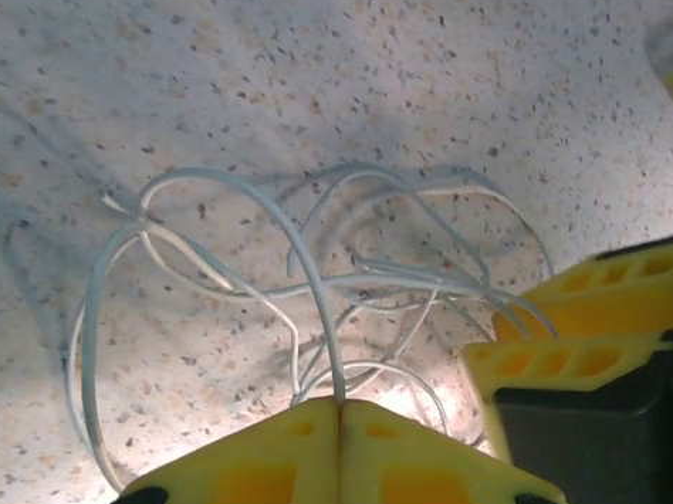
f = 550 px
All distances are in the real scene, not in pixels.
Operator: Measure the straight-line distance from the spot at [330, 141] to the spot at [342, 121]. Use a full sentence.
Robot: The spot at [330, 141] and the spot at [342, 121] are 0.3 in apart.
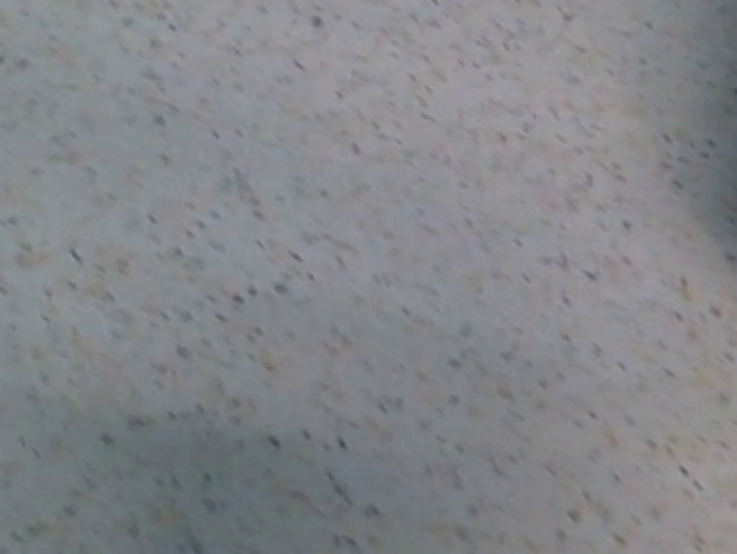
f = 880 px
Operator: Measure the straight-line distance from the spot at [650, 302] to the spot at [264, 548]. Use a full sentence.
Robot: The spot at [650, 302] and the spot at [264, 548] are 5.4 in apart.
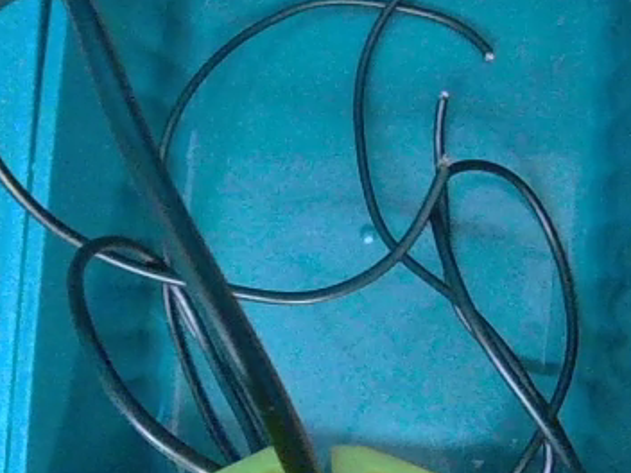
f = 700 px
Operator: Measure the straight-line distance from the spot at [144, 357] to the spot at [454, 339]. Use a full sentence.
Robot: The spot at [144, 357] and the spot at [454, 339] are 4.1 in apart.
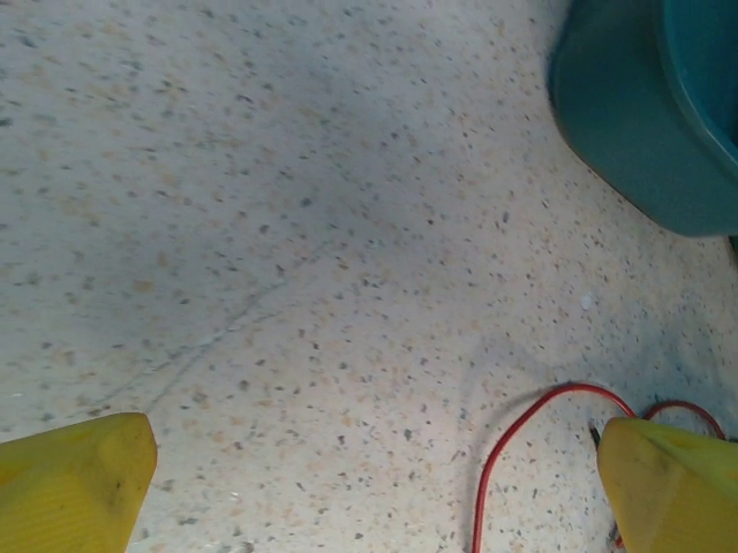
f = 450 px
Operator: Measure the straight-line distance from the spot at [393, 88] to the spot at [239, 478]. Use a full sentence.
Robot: The spot at [393, 88] and the spot at [239, 478] are 6.3 in apart.
